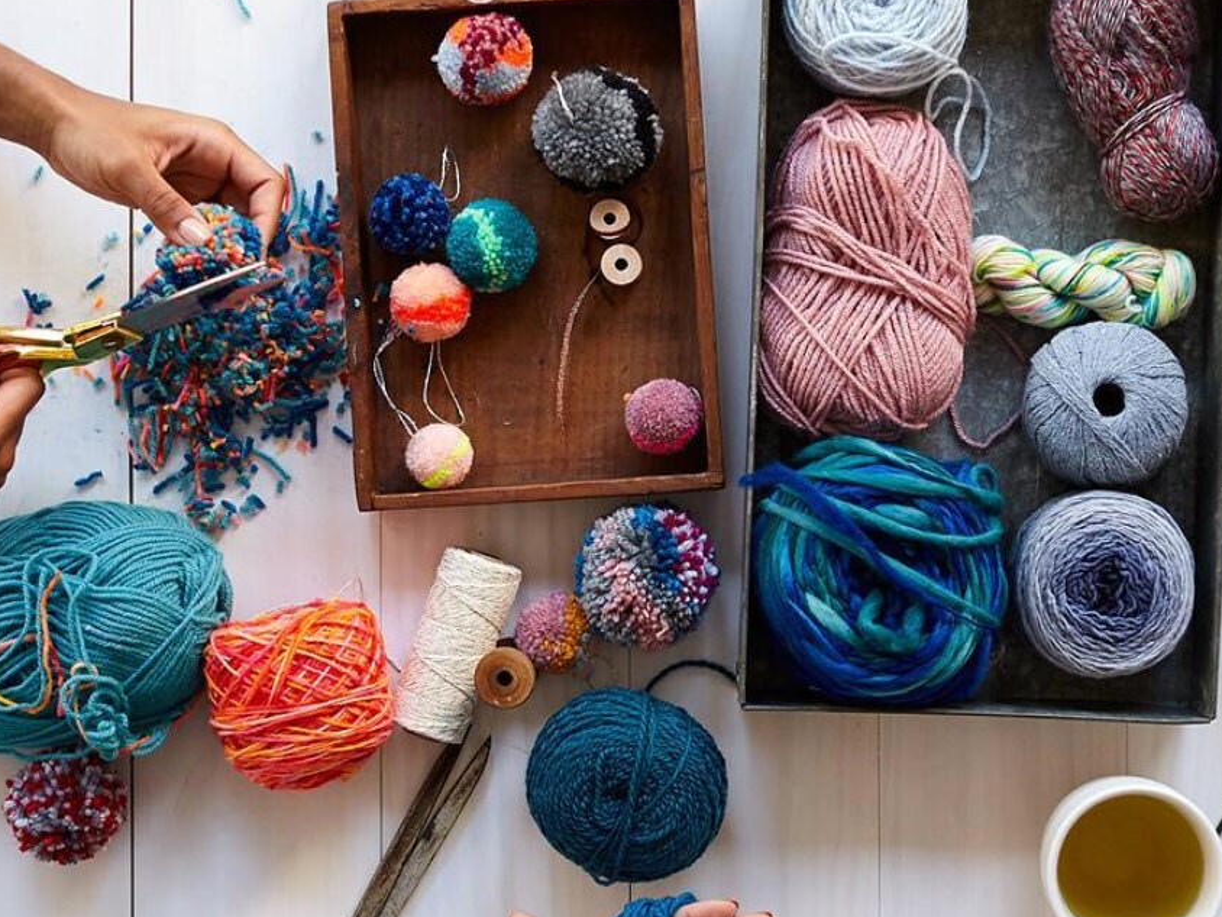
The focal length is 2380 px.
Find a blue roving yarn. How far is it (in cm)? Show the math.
Location: (881, 572)
Opposite edges: (798, 454), (972, 693)
Size in pixels = √((972 - 798)² + (693 - 454)²) = 296 px
Actual size ≈ 13.8 cm
Depth = focal length · actual size / size in pixels = 2380 · 13.8 / 296 = 111.0 cm
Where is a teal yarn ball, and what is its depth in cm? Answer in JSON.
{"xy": [89, 635], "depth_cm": 112.1}
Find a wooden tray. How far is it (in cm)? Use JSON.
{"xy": [536, 310], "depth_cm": 117.4}
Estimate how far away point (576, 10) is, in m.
1.162
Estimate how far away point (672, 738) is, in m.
1.131
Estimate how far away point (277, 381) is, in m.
1.175
